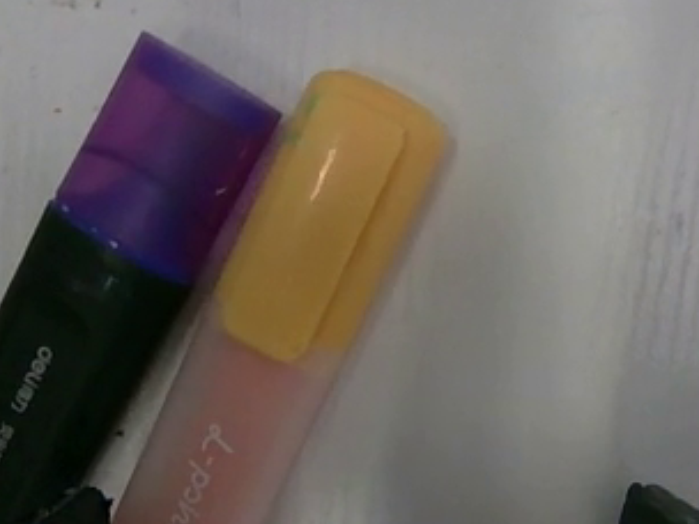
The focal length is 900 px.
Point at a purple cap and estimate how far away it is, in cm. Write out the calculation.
Location: (178, 136)
Endpoints: (118, 251), (212, 72)
Apparent size = √((212 - 118)² + (251 - 72)²) = 202 px
True size ≈ 3.2 cm
Distance = focal length × true size / apparent size = 900 × 3.2 / 202 = 14.3 cm
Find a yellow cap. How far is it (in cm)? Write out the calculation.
Location: (362, 148)
Endpoints: (270, 354), (388, 89)
Apparent size = √((388 - 270)² + (354 - 89)²) = 290 px
True size ≈ 4.5 cm
Distance = focal length × true size / apparent size = 900 × 4.5 / 290 = 14.0 cm
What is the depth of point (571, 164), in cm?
14.7
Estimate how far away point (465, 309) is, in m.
0.151
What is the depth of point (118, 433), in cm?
16.0
